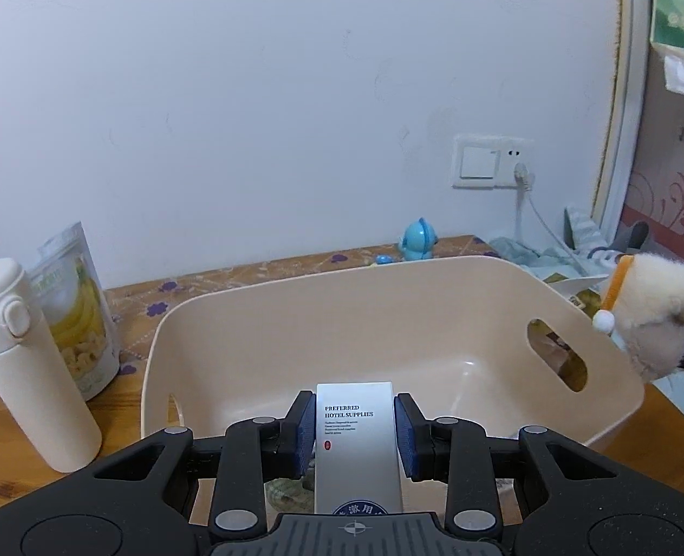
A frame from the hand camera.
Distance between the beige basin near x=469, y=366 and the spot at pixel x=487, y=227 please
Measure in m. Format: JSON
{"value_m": 0.392}
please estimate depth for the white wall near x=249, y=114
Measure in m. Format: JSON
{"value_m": 0.486}
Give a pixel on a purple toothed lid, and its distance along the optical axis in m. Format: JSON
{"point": null, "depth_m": null}
